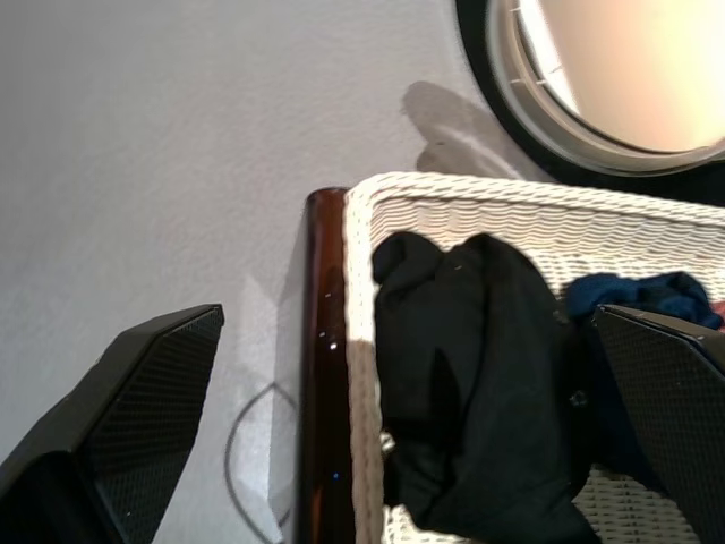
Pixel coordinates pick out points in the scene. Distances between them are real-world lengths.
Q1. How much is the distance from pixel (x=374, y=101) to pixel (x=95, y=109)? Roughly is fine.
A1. 468 mm

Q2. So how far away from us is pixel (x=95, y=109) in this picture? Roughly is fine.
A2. 738 mm

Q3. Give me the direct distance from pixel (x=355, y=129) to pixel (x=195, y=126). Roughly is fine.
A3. 265 mm

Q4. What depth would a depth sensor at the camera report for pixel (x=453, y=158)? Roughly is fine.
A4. 743 mm

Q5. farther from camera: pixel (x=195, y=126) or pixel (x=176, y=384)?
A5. pixel (x=195, y=126)

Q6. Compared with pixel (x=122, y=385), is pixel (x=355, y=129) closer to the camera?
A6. no

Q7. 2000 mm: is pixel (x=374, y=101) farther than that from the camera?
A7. no

